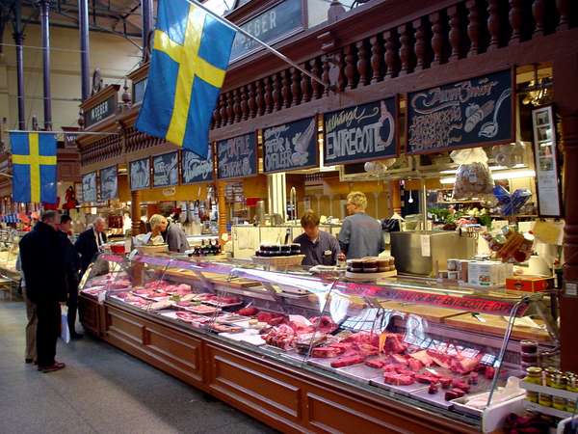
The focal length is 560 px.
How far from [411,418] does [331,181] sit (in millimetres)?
8936

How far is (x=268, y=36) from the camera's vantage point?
616 centimetres

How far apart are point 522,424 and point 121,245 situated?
7.12m

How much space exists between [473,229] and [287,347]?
2.98 meters

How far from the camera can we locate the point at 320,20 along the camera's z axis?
570 cm

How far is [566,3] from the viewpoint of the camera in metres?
3.17

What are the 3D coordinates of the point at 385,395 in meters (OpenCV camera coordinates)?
(0.59, 1.08, 3.40)

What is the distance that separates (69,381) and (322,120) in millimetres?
3949

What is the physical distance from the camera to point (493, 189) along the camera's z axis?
17.0 feet

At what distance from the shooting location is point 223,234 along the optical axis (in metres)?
8.34

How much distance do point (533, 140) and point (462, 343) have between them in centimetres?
142

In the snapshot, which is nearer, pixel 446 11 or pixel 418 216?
pixel 446 11

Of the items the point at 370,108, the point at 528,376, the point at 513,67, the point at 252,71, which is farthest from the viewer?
the point at 252,71

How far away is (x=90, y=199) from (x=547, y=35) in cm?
1117

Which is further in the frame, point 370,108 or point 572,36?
point 370,108

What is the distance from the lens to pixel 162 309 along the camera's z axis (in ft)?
20.9

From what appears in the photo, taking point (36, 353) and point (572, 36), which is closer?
point (572, 36)

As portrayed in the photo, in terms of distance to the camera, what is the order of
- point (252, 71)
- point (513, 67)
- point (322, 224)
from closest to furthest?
point (513, 67) < point (252, 71) < point (322, 224)

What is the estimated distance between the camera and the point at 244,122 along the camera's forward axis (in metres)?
6.64

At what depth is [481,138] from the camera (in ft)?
12.5

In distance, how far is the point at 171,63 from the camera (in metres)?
5.20

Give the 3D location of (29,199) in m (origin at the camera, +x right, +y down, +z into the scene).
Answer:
(-5.20, -0.36, 11.27)

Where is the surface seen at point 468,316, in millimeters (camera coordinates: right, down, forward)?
(1219, 676, 3816)
